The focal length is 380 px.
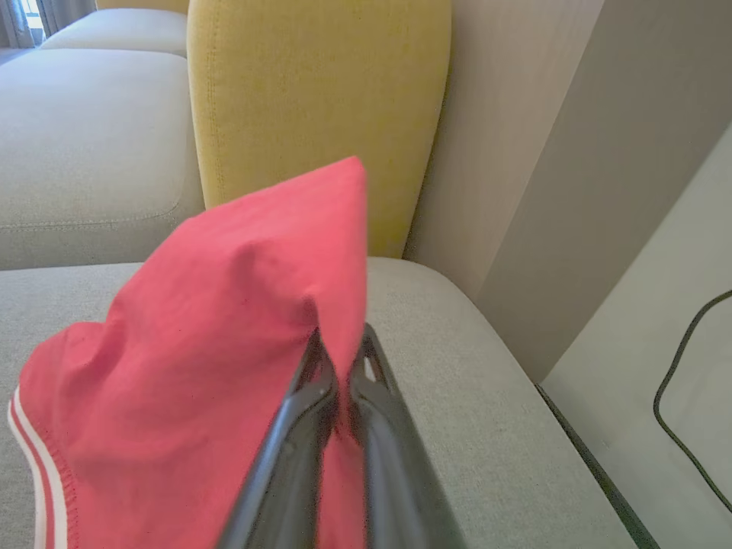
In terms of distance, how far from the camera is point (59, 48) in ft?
3.957

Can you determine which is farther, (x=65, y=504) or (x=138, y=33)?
(x=138, y=33)

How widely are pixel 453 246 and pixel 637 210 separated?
20.5cm

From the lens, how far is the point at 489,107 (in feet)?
1.431

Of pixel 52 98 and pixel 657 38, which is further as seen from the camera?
pixel 52 98

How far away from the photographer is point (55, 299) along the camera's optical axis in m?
0.312

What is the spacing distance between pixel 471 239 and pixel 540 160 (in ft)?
0.410

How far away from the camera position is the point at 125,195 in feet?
1.732

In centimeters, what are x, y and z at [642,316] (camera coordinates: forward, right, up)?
(47.1, 33.5, -5.1)

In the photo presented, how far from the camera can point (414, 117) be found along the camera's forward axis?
486mm

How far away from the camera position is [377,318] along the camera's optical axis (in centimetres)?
37.5

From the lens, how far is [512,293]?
48.6 centimetres

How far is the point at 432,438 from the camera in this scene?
0.880 ft

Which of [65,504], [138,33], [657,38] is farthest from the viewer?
[138,33]

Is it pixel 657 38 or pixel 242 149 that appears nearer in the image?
pixel 657 38

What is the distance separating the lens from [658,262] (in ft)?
1.477

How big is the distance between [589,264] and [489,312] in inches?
5.06

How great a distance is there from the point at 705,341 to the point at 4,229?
0.841 meters

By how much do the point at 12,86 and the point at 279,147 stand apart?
2.691 ft

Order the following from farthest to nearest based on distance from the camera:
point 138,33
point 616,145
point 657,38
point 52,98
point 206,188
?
point 138,33
point 52,98
point 206,188
point 616,145
point 657,38

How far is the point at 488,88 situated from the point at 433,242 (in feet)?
0.664

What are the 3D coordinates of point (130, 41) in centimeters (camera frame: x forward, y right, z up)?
(139.0, -88.5, 88.0)

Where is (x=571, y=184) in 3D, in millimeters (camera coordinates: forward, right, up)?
(405, 210, 91)
